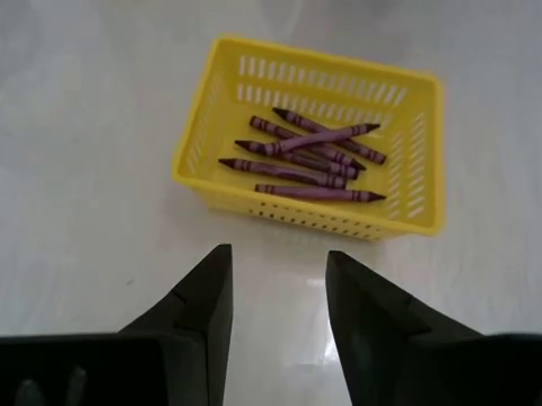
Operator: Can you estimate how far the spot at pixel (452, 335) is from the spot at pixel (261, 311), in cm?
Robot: approximately 17.5cm
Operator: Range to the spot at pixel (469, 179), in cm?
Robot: approximately 28.8cm
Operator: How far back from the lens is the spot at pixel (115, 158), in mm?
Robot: approximately 265mm
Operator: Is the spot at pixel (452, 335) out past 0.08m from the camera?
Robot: no
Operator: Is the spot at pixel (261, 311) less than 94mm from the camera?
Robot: no
